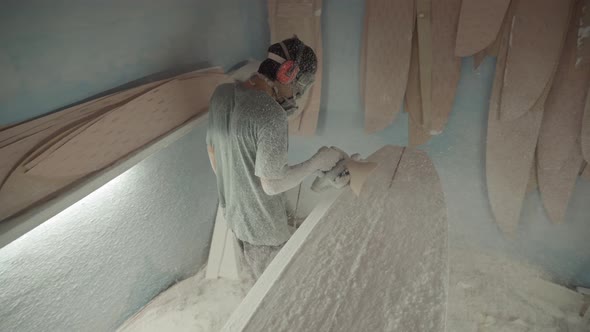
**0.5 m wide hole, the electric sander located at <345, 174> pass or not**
yes

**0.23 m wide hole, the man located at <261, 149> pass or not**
no

